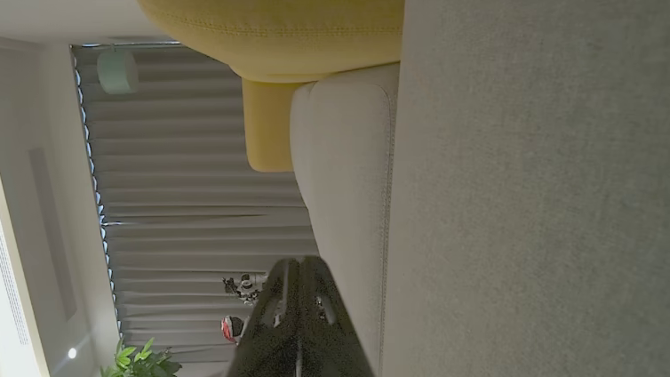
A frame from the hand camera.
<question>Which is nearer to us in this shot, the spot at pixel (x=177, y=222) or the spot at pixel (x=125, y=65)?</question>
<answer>The spot at pixel (x=125, y=65)</answer>
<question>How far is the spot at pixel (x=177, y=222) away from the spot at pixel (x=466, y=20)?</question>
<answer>13.0 ft</answer>
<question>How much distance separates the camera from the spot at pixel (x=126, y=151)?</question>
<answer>12.2 ft</answer>
